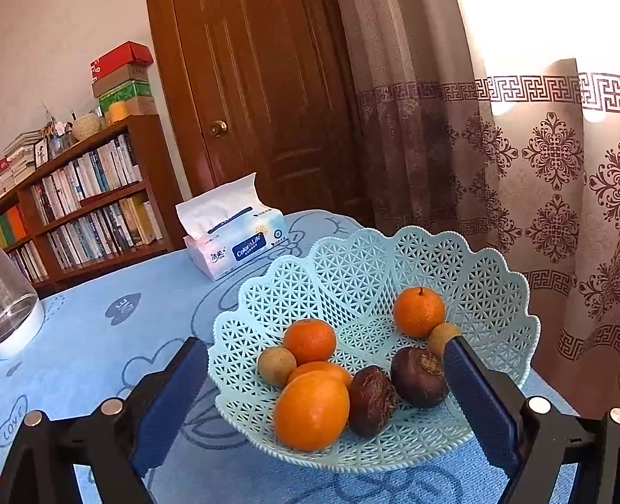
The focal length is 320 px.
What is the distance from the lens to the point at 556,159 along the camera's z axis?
445mm

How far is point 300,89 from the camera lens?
118.4 cm

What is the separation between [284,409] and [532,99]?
60.6 cm

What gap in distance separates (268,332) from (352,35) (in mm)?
1004

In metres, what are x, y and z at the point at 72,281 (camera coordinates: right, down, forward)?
(-1.256, 0.153, 1.318)

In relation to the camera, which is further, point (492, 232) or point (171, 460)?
point (492, 232)

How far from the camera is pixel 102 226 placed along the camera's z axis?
1.222 metres

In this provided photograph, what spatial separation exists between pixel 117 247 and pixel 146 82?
0.755 m

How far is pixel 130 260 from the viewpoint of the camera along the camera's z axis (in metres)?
1.227

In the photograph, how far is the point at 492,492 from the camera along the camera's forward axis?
10.9cm

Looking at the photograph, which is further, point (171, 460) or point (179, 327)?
point (179, 327)

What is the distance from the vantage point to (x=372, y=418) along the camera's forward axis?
151 millimetres

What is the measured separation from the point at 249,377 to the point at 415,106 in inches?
32.63

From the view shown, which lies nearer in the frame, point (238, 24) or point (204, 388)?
point (204, 388)

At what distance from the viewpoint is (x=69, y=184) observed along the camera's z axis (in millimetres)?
1129

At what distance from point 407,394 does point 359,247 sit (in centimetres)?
15.3

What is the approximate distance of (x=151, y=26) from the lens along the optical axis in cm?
102.0

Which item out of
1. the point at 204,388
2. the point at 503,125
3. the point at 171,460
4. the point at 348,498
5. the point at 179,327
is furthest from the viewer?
the point at 503,125

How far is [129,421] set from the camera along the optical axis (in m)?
0.065

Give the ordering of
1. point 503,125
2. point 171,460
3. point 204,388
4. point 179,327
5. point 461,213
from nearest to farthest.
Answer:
point 171,460 < point 204,388 < point 179,327 < point 503,125 < point 461,213

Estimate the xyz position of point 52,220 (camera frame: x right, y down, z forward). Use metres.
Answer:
(-1.294, -0.162, 1.193)

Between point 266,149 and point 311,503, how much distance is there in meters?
1.296

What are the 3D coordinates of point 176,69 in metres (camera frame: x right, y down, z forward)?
(-0.586, -0.790, 1.121)
